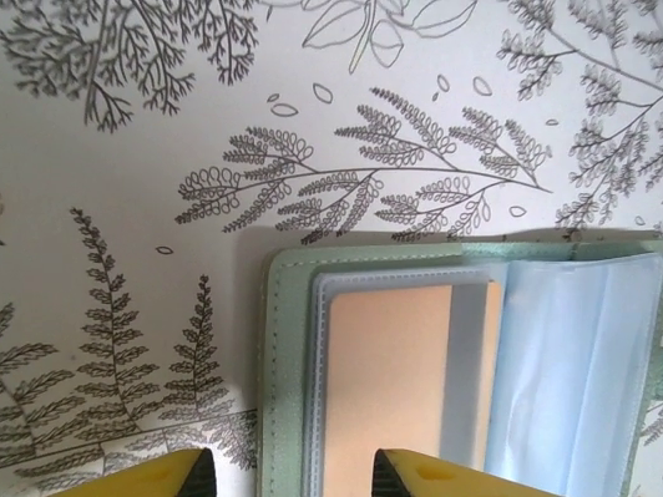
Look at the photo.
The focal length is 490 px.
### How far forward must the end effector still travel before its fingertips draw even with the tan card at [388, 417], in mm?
about 30 mm

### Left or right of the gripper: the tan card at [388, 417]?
right

